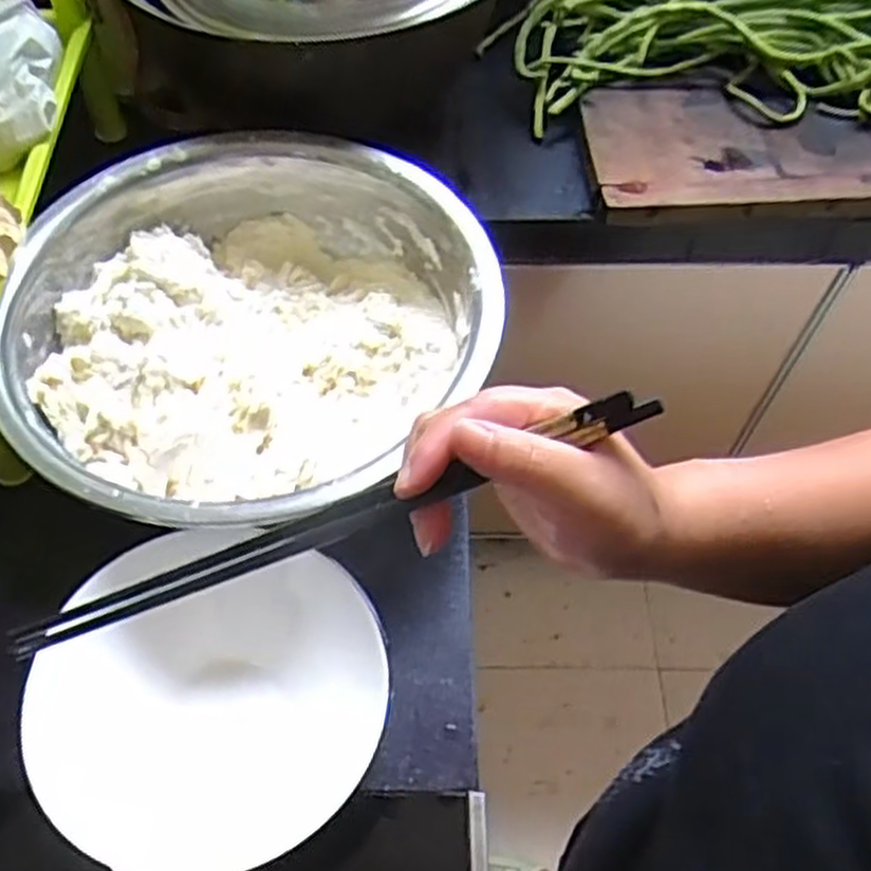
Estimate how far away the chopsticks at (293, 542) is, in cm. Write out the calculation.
Opposite edges: (10, 645), (650, 402)
True size: about 26.4 cm
Size in pixels = sqrt((650 - 10)^2 + (645 - 402)^2) = 685 px
Focal length: about 840 px
Distance from the camera = focal length * true size / size in pixels = 840 * 26.4 / 685 = 32.4 cm
